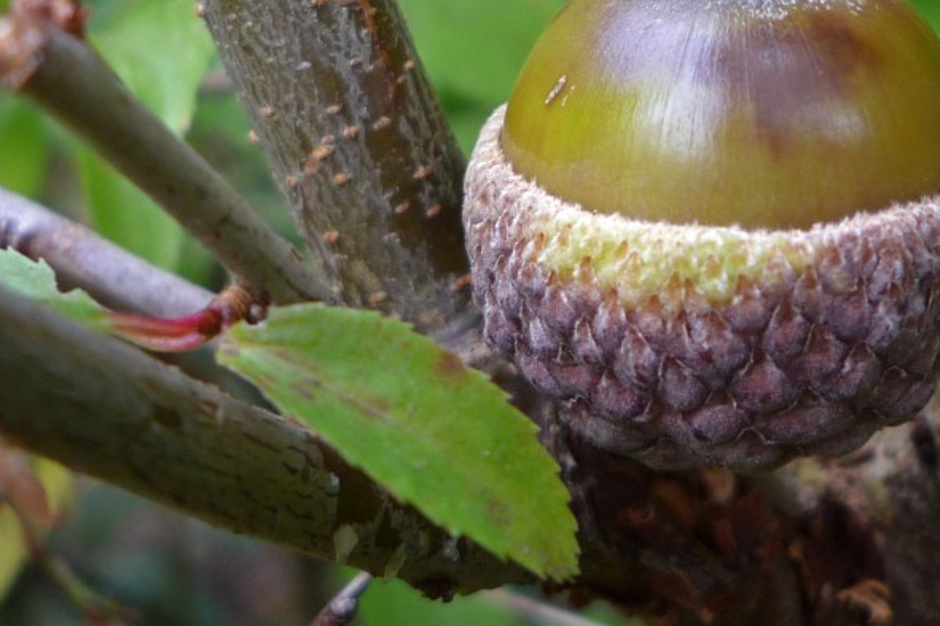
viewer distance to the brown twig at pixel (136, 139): 0.07 metres
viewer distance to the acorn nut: 0.08 metres
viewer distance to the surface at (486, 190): 0.09 metres
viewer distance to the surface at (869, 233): 0.08 metres
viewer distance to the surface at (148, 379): 0.07 metres
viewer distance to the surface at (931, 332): 0.08 metres
